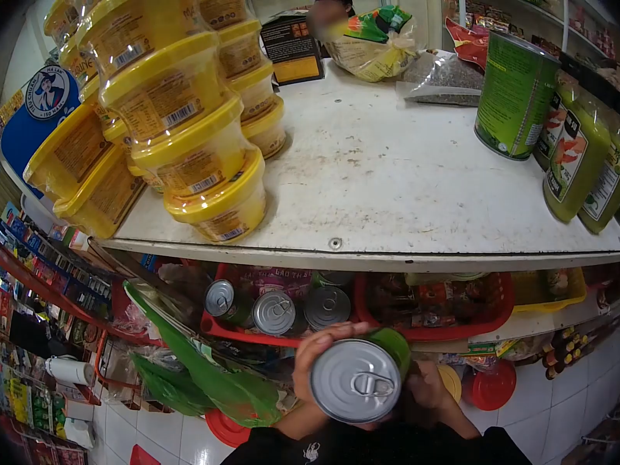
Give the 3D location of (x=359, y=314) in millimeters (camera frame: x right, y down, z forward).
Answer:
(79, 131, 360)

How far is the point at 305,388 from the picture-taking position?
0.173 metres

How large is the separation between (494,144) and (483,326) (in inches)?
12.35

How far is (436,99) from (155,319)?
55.3 cm

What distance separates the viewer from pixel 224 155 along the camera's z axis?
126 millimetres

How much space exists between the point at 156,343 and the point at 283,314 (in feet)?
1.868

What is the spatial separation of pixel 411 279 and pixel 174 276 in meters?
0.461

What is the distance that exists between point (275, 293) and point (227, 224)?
0.264 meters

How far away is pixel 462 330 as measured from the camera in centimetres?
33.2

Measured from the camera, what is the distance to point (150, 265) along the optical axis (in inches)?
20.36

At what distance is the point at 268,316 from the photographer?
0.374 meters

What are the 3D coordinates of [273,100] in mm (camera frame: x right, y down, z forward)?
(-34, -120, 192)

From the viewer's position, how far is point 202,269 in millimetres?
478

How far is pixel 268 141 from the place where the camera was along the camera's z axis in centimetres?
20.7

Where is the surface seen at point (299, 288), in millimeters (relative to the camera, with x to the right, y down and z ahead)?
(-22, 116, 489)

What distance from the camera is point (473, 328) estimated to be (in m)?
0.322

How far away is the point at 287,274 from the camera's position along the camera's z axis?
534 millimetres
